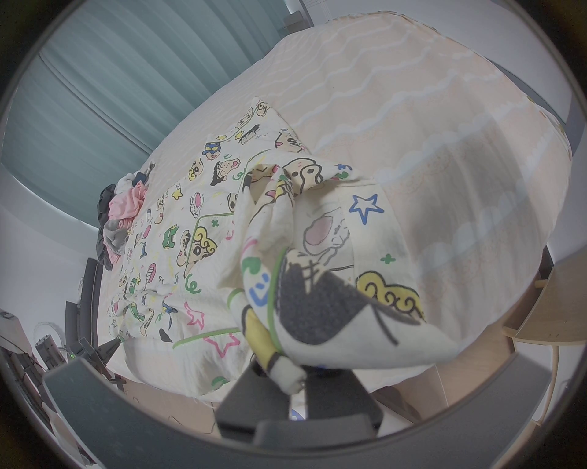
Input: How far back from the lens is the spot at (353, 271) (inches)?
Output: The distance between the lens and the spot at (353, 271) is 4.0 in.
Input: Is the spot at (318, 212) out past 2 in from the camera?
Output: yes
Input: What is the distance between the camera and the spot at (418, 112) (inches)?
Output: The spot at (418, 112) has a depth from the camera of 4.5 in.
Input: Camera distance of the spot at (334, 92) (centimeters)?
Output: The estimated depth of the spot at (334, 92) from the camera is 18.4 cm.
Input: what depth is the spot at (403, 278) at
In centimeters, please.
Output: In this image, the depth of the spot at (403, 278) is roughly 8.9 cm.
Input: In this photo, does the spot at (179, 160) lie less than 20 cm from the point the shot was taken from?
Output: no
